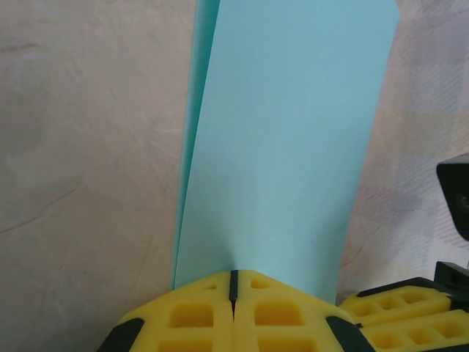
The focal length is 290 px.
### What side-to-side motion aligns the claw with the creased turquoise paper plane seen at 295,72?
Looks like 1.8 centimetres to the right.

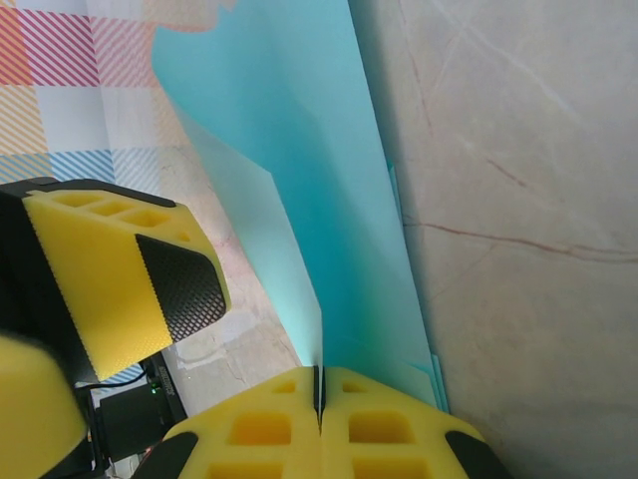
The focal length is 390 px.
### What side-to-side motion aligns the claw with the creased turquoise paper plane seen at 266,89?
Looks like 1.5 centimetres to the left.

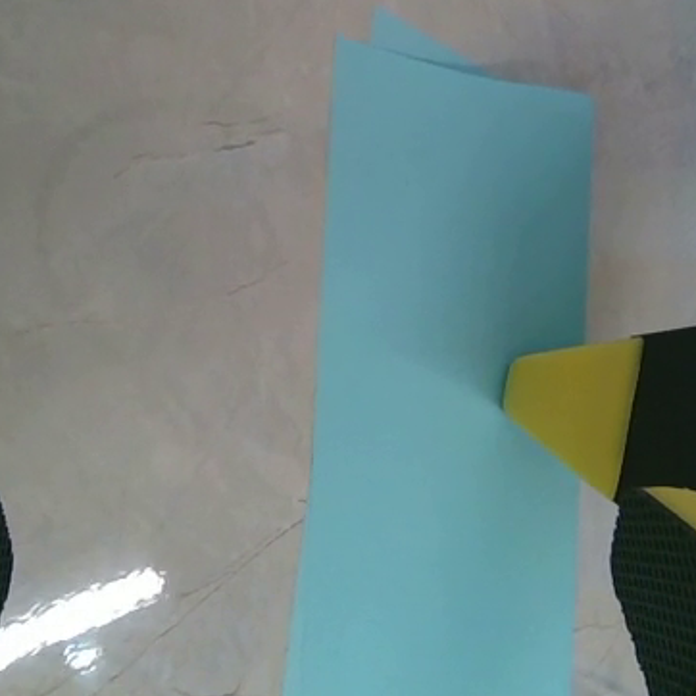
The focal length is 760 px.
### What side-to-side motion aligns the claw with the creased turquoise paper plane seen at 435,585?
Looks like 3.4 centimetres to the right.

